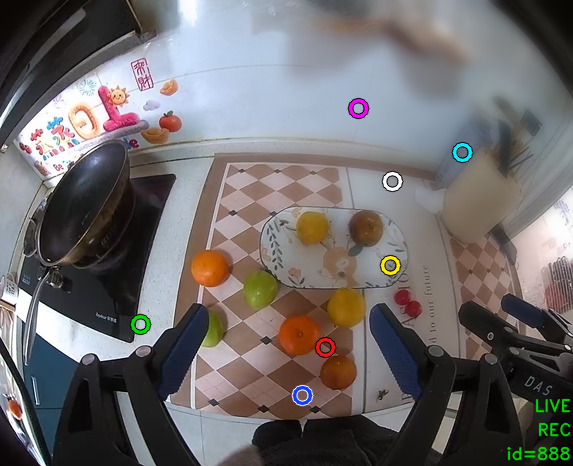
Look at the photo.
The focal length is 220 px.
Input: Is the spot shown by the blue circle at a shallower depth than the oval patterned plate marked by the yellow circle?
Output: Yes.
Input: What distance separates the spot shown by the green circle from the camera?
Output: 12.8in.
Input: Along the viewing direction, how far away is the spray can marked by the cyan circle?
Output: 14.7in.
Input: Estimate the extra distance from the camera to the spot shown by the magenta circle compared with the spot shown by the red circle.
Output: 2.6in.
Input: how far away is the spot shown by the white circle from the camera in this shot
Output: 19.4in.
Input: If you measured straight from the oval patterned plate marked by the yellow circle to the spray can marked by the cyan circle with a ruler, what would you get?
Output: 13.8in.
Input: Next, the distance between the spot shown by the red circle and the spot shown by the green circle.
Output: 13.5in.
